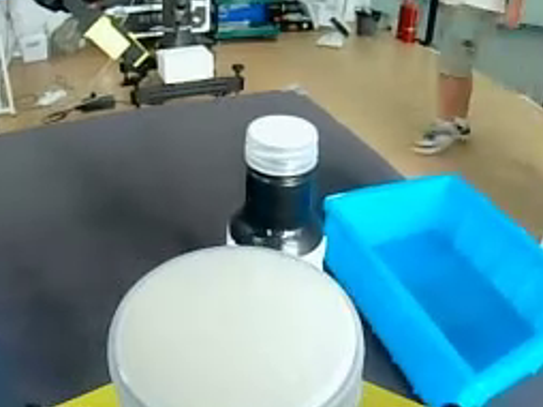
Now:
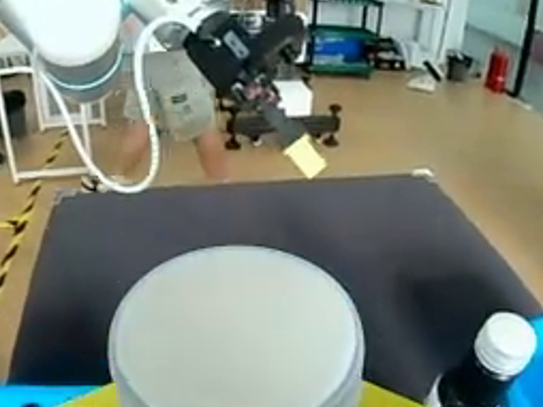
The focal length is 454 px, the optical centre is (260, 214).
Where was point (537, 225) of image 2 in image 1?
[455, 161]
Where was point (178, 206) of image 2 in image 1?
[39, 141]
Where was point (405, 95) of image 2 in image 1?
[313, 52]
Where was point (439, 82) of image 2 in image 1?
[348, 37]
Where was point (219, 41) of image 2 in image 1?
out of view
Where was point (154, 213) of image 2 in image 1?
[17, 149]
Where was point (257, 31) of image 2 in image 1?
out of view
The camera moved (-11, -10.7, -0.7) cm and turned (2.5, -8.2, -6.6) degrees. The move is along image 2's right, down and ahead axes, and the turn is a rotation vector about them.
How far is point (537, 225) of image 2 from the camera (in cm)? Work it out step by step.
Same point in image 1: (455, 161)
Lens distortion: too large to triangulate
Estimated depth ≈ 207.9 cm
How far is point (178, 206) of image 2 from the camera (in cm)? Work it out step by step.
Same point in image 1: (39, 141)
Lens distortion: too large to triangulate
Estimated depth ≈ 70.2 cm
